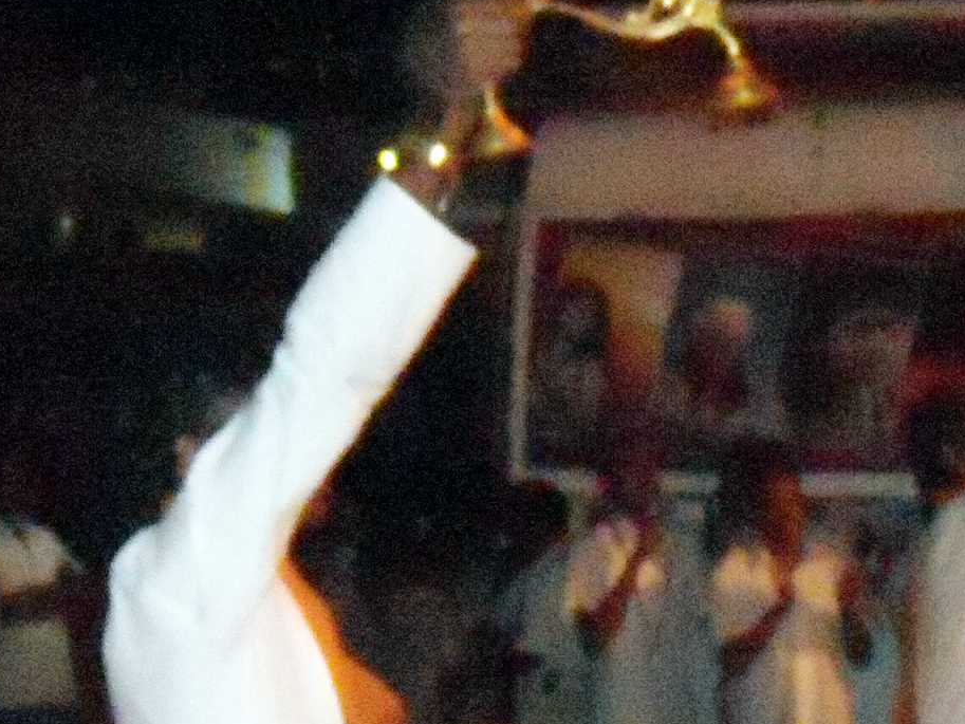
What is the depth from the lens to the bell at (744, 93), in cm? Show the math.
Edges: (741, 53), (741, 124)
Actual size across the view ≈ 8.1 cm
Size in the image = 124 - 53 = 71 px
Focal length ≈ 2870 px
Distance from the camera = focal length × actual size / size in the image = 2870 × 8.1 / 71 = 327.4 cm
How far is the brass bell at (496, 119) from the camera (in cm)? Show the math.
Edges: (494, 84), (494, 161)
Actual size across the view ≈ 8.7 cm
Size in the image = 161 - 84 = 77 px
Distance from the camera = focal length × actual size / size in the image = 2870 × 8.7 / 77 = 324.3 cm
